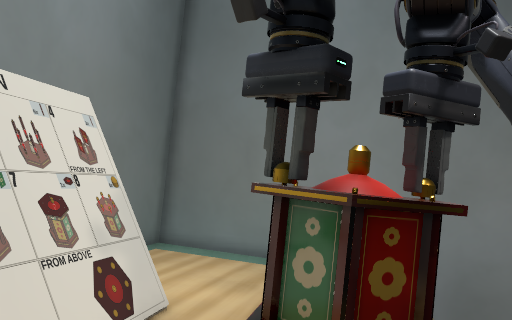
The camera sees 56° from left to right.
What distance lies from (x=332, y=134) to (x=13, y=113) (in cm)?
78.6

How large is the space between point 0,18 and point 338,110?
0.740 m

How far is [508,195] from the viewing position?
1061 millimetres

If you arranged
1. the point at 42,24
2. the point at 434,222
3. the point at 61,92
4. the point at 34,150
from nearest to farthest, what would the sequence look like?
the point at 434,222 < the point at 34,150 < the point at 61,92 < the point at 42,24

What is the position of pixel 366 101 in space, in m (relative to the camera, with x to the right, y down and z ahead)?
(0.260, -0.138, 1.139)

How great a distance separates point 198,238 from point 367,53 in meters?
0.609

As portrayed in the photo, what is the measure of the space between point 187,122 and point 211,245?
1.038 feet

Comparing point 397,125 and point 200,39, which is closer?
point 397,125

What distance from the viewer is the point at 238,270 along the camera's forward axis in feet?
3.007

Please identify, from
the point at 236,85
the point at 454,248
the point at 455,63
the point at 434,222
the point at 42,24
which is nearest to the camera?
the point at 434,222

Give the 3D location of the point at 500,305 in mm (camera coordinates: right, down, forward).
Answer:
(531, 316, 1053)

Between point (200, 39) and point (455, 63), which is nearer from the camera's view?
point (455, 63)

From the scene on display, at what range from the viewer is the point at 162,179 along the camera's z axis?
1222mm

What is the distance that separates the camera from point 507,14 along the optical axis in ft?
3.546

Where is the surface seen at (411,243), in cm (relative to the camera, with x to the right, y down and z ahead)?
(14.9, 8.0, 46.6)

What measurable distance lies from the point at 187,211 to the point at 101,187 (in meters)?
0.637

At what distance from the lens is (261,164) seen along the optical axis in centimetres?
118.7

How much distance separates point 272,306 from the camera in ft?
1.618

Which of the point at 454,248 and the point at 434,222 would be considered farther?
the point at 454,248

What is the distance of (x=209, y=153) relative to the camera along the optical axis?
1218 millimetres

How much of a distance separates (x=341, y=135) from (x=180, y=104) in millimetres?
416

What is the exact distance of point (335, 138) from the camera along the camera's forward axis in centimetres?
115.1

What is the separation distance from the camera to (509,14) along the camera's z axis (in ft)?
3.543
